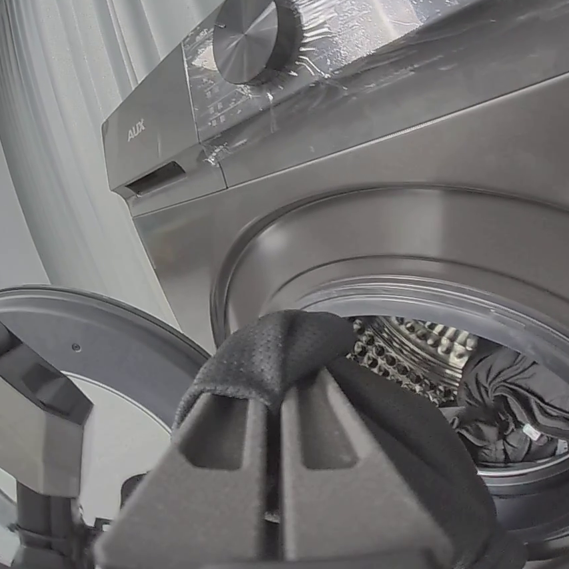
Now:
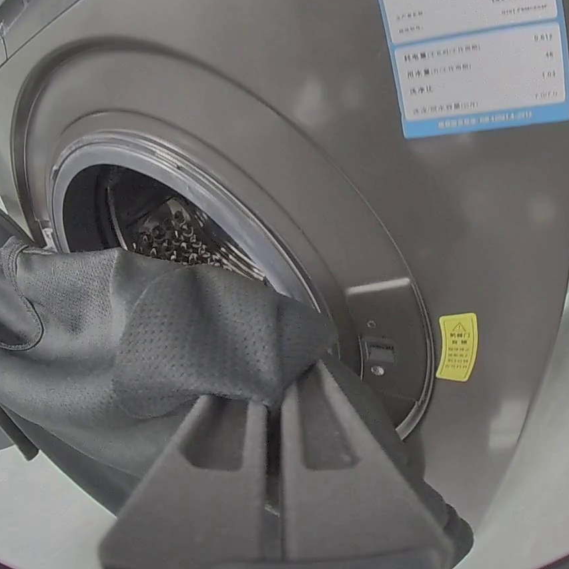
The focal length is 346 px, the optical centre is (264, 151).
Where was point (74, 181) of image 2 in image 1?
hidden
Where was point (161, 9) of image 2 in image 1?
[547, 156]
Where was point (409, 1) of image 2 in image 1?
out of view
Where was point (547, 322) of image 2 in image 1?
out of view
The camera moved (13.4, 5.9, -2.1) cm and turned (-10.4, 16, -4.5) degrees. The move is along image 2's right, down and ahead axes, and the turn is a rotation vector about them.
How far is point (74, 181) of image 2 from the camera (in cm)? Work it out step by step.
In image 1: hidden, so can't triangulate
Depth ≈ 29.6 cm
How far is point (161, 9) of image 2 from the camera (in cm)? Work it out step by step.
In image 1: (547, 156)
Lens distortion: too large to triangulate
Depth ≈ 16.7 cm
